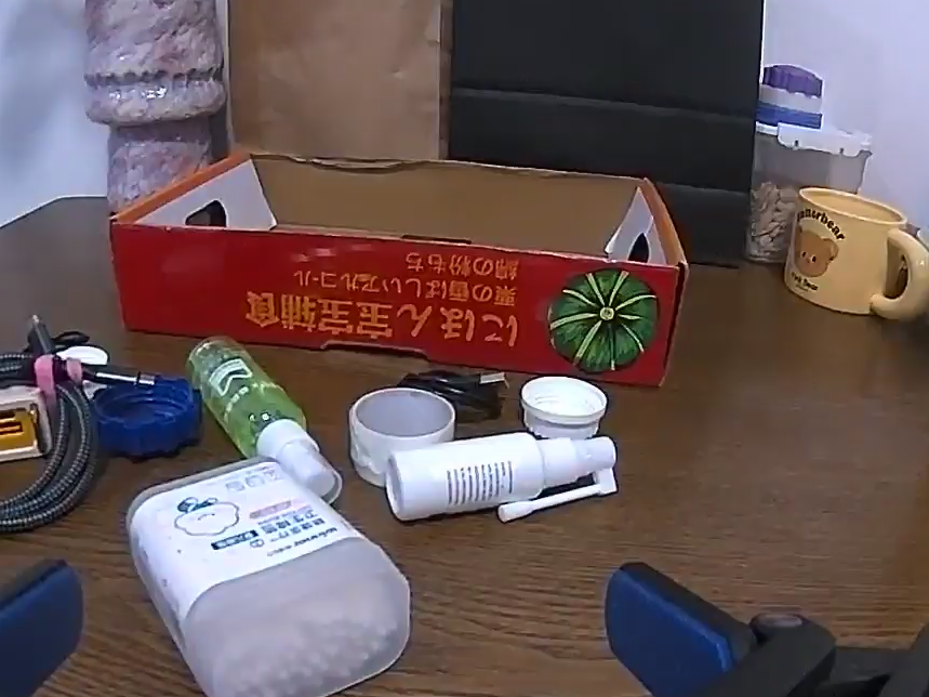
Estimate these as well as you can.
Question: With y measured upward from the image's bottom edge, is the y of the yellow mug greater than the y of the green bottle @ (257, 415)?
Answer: yes

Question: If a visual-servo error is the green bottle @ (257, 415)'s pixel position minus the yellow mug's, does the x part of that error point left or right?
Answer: left

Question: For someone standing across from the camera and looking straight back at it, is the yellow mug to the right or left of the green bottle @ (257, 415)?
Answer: left

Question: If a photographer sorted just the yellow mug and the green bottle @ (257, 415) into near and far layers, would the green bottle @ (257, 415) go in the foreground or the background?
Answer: the foreground

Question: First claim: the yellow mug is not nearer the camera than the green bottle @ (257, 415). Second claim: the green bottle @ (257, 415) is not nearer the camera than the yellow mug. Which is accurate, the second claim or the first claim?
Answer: the first claim

